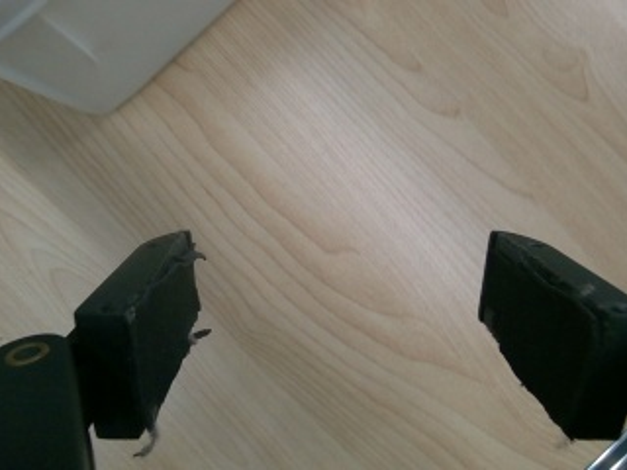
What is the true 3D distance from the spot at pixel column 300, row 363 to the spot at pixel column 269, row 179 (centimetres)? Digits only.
10.5

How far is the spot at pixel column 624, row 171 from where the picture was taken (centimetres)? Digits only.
24.9

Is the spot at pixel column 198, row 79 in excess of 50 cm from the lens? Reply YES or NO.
NO

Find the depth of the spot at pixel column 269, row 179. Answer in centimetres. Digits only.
23.4

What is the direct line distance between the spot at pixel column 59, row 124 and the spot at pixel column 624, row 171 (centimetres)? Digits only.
31.7

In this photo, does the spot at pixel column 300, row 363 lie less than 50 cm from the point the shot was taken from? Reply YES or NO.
YES

